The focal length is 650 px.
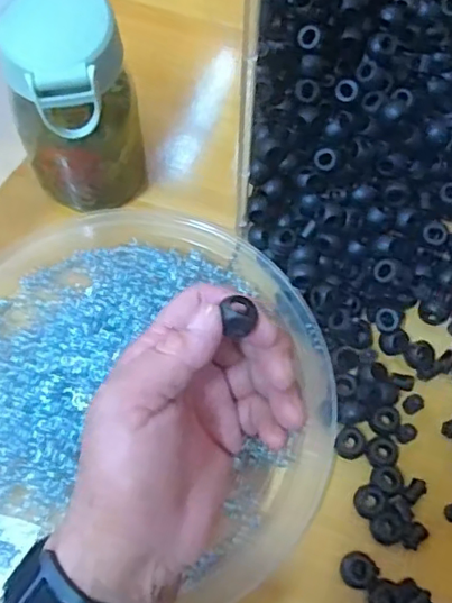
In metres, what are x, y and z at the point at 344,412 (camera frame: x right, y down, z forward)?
(0.068, 0.063, 0.373)

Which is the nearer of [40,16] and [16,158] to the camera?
[40,16]

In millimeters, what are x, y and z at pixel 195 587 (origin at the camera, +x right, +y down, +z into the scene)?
(-16, 147, 341)

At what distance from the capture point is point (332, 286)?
0.39 metres

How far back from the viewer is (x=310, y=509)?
13.95 inches

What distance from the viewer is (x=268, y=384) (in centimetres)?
28.3

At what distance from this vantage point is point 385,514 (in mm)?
355

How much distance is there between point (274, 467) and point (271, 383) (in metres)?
0.11

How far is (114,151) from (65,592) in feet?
0.80

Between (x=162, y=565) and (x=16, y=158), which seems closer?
(x=162, y=565)

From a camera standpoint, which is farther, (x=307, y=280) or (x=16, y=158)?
(x=16, y=158)

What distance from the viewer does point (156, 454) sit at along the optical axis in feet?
0.83

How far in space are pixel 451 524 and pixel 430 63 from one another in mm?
280

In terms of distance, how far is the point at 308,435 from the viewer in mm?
365

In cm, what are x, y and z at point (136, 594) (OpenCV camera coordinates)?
(-3.6, 11.6, 26.3)

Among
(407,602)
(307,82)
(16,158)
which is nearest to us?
(407,602)

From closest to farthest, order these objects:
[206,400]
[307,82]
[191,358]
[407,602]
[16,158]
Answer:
[191,358], [206,400], [407,602], [307,82], [16,158]

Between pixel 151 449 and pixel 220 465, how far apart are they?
58 millimetres

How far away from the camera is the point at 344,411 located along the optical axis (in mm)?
373

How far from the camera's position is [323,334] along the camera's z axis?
38.5 centimetres

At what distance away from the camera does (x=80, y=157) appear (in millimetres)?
383

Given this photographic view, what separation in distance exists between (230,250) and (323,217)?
0.07m

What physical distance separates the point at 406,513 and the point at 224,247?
18.9 cm
